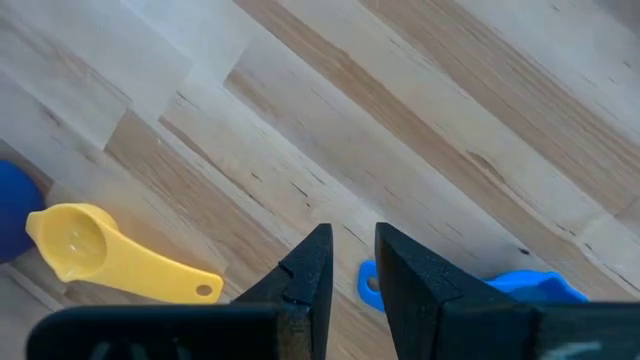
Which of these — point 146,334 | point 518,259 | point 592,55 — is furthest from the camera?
point 518,259

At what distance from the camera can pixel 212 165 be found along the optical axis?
214mm

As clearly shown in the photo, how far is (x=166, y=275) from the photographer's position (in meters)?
0.219

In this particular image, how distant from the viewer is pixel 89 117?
0.720 feet

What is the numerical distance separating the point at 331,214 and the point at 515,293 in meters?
0.113

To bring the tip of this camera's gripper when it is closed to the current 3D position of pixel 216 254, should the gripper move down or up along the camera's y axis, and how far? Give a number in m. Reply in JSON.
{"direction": "down", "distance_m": 0.034}

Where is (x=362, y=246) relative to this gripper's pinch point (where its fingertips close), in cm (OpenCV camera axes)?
(1.3, 2.4, 10.2)

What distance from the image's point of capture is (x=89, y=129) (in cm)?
22.2

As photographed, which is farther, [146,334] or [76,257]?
[76,257]

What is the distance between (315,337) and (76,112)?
245mm

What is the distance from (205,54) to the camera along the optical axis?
0.200m

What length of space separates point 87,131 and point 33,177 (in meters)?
0.061

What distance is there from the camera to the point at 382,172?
0.654 feet

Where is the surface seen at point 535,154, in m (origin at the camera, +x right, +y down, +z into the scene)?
(0.120, -0.015, 0.185)

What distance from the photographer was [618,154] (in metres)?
0.178

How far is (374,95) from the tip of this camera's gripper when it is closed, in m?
0.108

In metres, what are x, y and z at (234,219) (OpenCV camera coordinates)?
(-0.062, 0.027, 0.220)

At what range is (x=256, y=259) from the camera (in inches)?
8.82

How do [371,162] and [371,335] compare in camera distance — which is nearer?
[371,162]

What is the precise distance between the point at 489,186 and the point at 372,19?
0.119 meters

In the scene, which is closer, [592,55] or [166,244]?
[592,55]

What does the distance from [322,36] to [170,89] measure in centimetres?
10.3

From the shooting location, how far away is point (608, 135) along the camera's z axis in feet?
0.581

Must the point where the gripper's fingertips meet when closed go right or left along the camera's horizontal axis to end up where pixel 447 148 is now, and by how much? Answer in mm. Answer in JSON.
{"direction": "right", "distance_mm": 61}

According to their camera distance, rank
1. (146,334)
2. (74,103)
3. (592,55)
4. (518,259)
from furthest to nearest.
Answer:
(74,103) → (518,259) → (592,55) → (146,334)

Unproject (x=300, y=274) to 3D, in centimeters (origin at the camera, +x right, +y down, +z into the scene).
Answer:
(-0.5, 2.0, 6.9)

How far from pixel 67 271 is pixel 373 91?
242 mm
